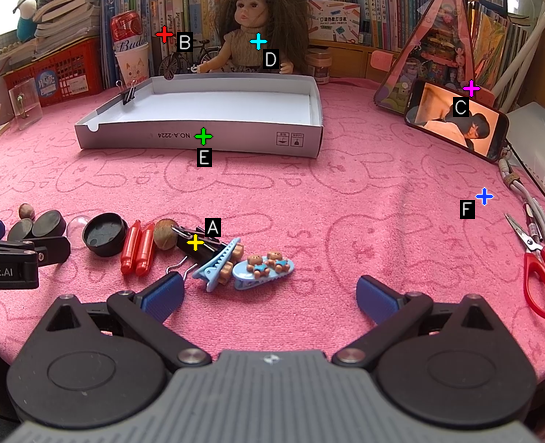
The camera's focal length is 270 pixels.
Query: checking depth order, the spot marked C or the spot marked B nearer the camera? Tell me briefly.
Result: The nearer one is the spot marked C.
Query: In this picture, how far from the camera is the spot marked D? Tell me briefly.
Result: Around 0.427 m.
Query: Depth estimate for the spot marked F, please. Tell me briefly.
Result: That's 0.240 m.
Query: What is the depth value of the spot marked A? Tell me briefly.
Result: Estimated at 0.162 m.
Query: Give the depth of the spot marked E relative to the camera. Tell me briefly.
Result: Close to 0.263 m.
